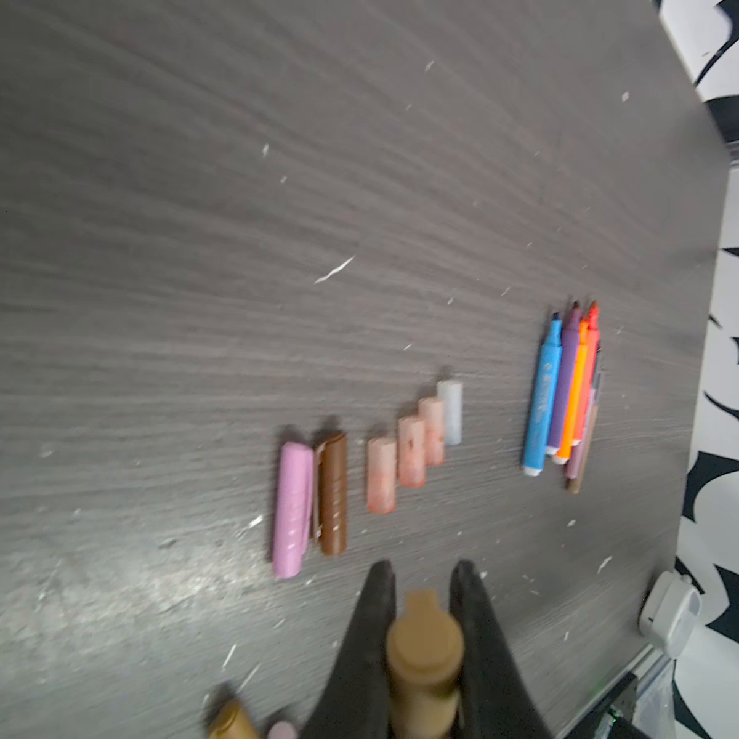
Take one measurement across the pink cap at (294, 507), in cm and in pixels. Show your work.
Physical span: about 5.9 cm
Opposite edges: (288, 577), (300, 443)
Span in pixels = sqrt((300 - 288)^2 + (577 - 443)^2) = 135 px
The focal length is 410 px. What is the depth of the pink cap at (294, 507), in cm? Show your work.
Distance = focal length * physical span / span in pixels = 410 * 5.9 / 135 = 17.9 cm
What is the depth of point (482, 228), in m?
0.278
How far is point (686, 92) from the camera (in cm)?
50.4
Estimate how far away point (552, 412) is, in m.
0.345
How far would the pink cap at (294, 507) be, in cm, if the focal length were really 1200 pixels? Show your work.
Distance = focal length * physical span / span in pixels = 1200 * 5.9 / 135 = 52.4 cm
